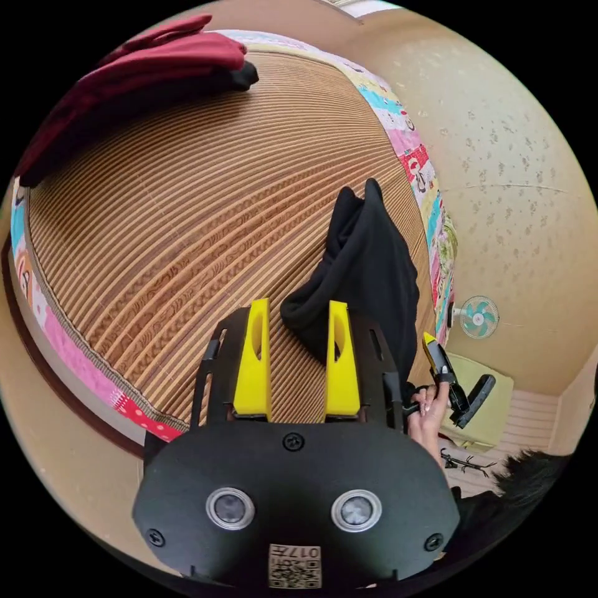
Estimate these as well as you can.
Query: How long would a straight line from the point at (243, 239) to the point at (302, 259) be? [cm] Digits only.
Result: 8.0
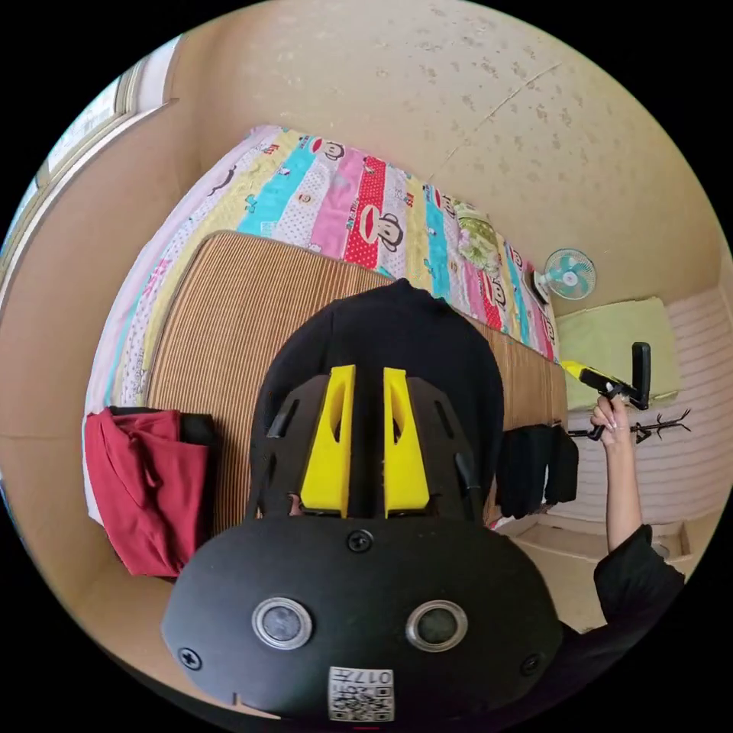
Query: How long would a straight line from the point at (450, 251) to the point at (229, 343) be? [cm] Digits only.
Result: 92.7
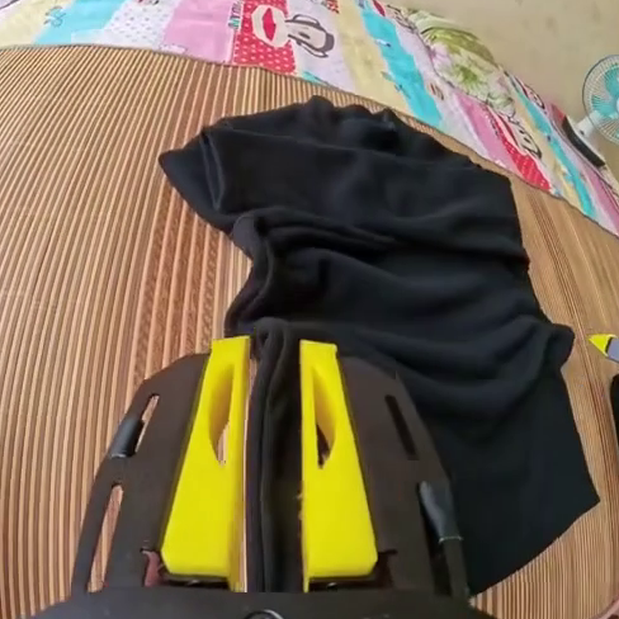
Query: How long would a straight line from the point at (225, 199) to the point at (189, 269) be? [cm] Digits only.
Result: 7.9
